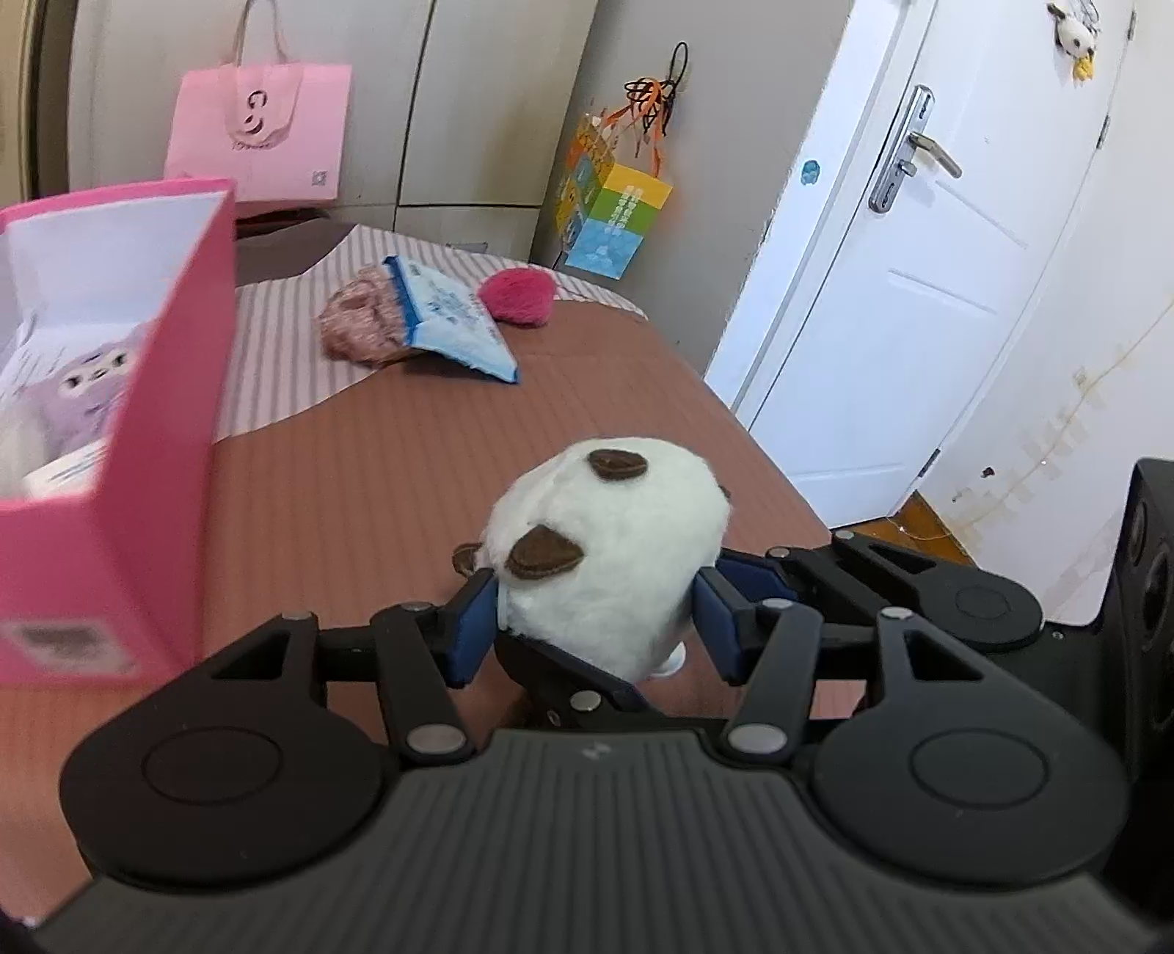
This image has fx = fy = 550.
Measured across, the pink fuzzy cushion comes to 2.3 inches.
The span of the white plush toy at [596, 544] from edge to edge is 2.3 inches.
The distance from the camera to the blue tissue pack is 13.3 inches.
